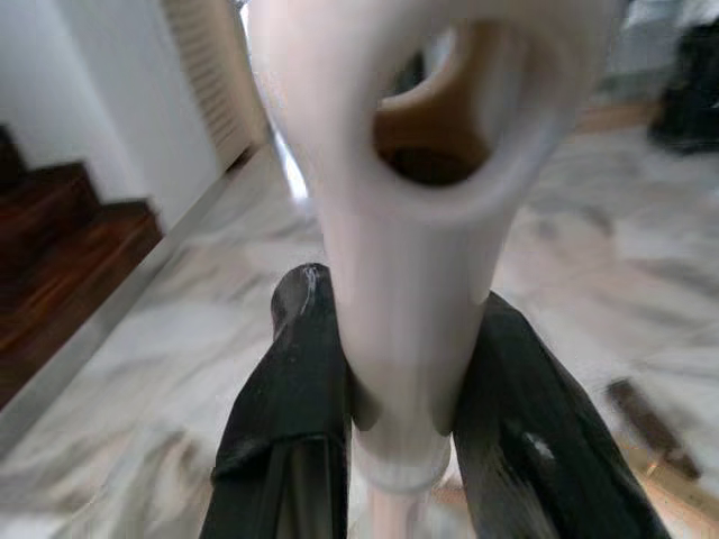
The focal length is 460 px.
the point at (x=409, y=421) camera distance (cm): 7.7
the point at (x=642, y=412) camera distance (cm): 81.7
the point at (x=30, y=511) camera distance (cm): 91.1
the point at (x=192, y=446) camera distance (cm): 97.3
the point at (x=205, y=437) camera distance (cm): 98.6
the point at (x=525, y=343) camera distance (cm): 6.9
